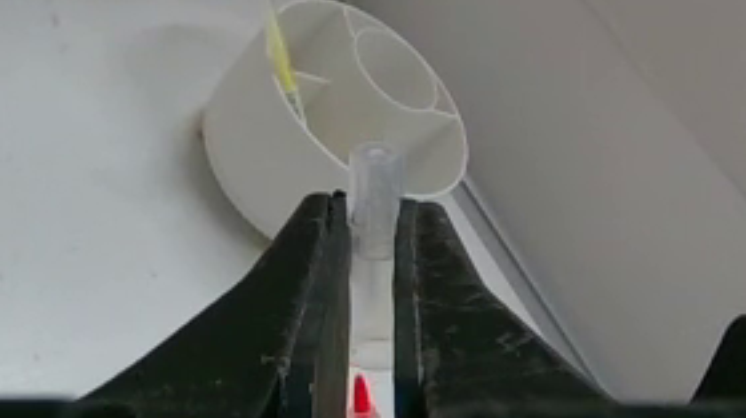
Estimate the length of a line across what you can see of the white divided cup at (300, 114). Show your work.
Real size ≈ 15.4 cm
Endpoints: (206, 136), (439, 82)
Size in pixels = √((439 - 206)² + (136 - 82)²) = 239 px
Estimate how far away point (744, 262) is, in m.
0.754
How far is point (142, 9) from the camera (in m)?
0.688
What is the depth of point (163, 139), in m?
0.625
